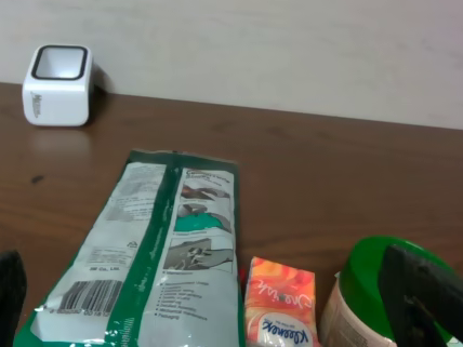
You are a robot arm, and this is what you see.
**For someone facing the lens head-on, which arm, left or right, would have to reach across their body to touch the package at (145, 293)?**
Left

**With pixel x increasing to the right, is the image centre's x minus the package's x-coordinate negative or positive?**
Positive

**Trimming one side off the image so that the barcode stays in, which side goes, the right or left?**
Right

